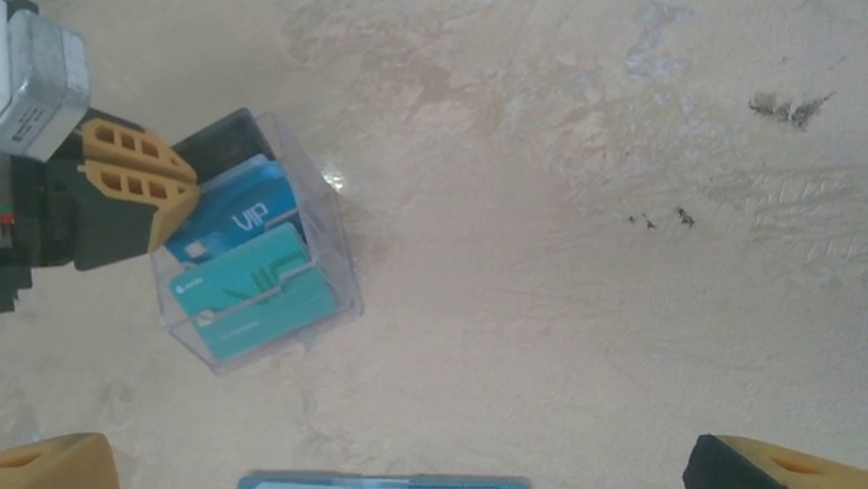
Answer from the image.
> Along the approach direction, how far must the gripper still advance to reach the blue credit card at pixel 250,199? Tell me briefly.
Something like 24.0 centimetres.
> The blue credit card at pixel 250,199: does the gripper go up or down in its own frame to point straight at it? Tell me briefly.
It's down.
